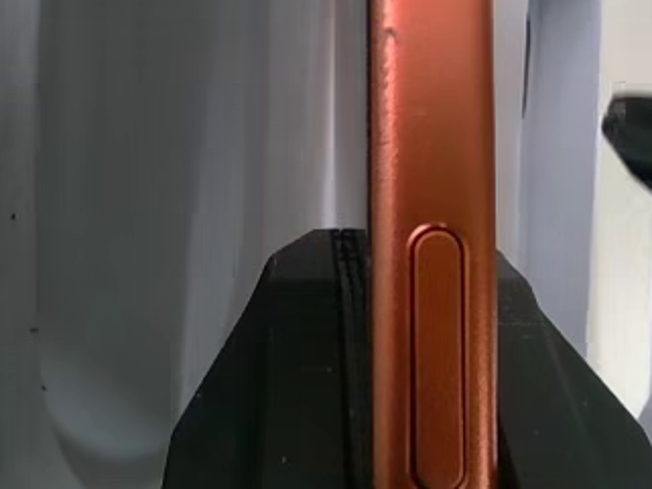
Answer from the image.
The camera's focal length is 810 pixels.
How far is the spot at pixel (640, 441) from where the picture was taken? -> 6.8 centimetres
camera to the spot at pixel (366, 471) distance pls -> 6.2 centimetres
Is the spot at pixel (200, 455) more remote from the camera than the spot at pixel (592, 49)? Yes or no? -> no
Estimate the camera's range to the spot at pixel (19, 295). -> 8.8 centimetres
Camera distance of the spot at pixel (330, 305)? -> 7.4 centimetres
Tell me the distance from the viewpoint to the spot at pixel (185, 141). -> 12.9 centimetres
